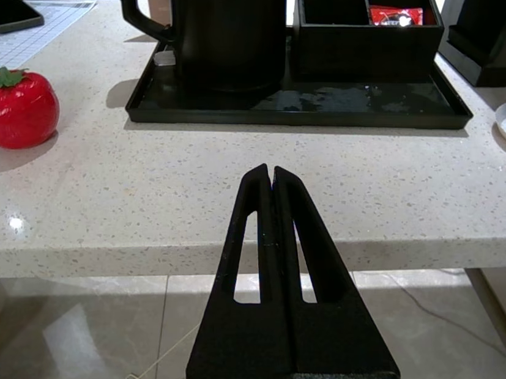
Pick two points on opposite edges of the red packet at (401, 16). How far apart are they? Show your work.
True size ≈ 6.2 cm
Edge pixels: (371, 15), (422, 18)
Size in the image = √((422 − 371)² + (18 − 15)²) = 51 px
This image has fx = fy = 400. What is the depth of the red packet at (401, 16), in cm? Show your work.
Depth = focal length × true size ÷ size in the image = 400 × 6.2 ÷ 51 = 48.6 cm
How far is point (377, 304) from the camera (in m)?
1.249
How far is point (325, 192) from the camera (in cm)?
35.0
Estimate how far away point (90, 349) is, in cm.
120.7
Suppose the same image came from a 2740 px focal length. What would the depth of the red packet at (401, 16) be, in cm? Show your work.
Depth = focal length × true size ÷ size in the image = 2740 × 6.2 ÷ 51 = 333.1 cm
